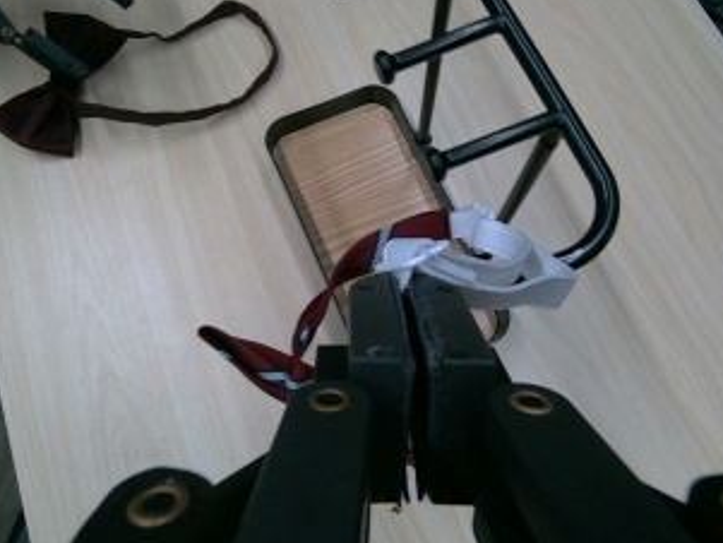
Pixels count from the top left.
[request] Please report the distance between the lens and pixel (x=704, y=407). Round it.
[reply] about 0.35 m
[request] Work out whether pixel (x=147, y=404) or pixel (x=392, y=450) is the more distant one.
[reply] pixel (x=147, y=404)
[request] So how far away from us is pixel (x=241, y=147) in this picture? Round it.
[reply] about 0.39 m
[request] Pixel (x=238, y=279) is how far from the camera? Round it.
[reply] about 0.36 m
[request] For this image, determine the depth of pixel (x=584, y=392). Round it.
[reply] about 0.35 m
